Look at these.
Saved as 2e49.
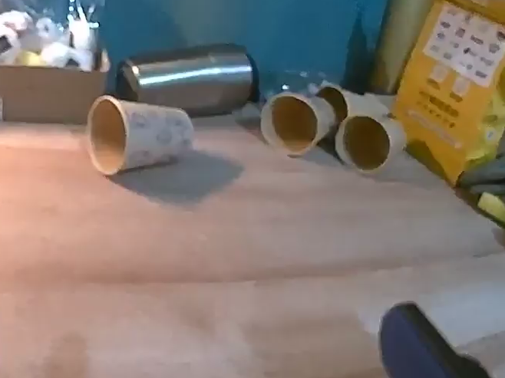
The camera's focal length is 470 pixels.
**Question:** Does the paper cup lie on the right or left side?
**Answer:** Left

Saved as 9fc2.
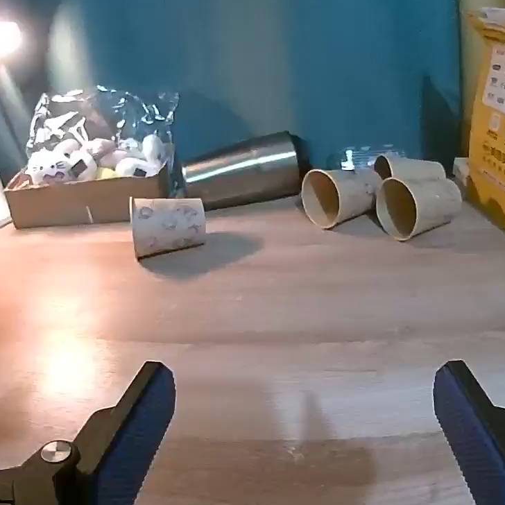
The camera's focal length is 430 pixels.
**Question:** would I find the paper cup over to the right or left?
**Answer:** Right

